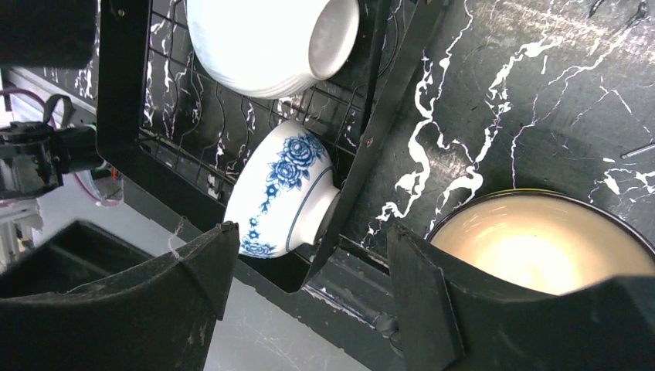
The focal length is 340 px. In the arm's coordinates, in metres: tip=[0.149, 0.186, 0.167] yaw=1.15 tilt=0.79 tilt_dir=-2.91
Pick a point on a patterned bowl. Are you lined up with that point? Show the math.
Patterned bowl: at (283, 199)
Going straight down, the gripper lands at: (412, 166)
Offset right in the image ≈ -0.057 m
Offset up in the image ≈ -0.010 m
Image right, in the arm's axes = (cos(yaw), sin(yaw)) = (cos(1.15), sin(1.15)) = (0.408, 0.913)
Image up, in the arm's axes = (-sin(yaw), cos(yaw)) = (-0.913, 0.408)
Move = offset right · image right + offset up · image up = -0.057 · (0.408, 0.913) + (-0.010) · (-0.913, 0.408) = (-0.014, -0.056) m
Goal = tip + move = (0.149, 0.186) + (-0.014, -0.056) = (0.135, 0.130) m
Length of the move = √((-0.014)² + (-0.056)²) = 0.058 m
Lined up (within 0.02 m)? 0.058 ≥ 0.02, so no
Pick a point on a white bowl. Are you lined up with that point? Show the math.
White bowl: at (271, 45)
Going straight down, the gripper lands at: (412, 166)
Offset right in the image ≈ -0.054 m
Offset up in the image ≈ 0.084 m
Image right, in the arm's axes = (cos(yaw), sin(yaw)) = (cos(1.15), sin(1.15)) = (0.408, 0.913)
Image up, in the arm's axes = (-sin(yaw), cos(yaw)) = (-0.913, 0.408)
Move = offset right · image right + offset up · image up = -0.054 · (0.408, 0.913) + 0.084 · (-0.913, 0.408) = (-0.099, -0.015) m
Goal = tip + move = (0.149, 0.186) + (-0.099, -0.015) = (0.050, 0.171) m
Length of the move = √((-0.099)² + (-0.015)²) = 0.100 m
Lined up (within 0.02 m)? 0.100 ≥ 0.02, so no
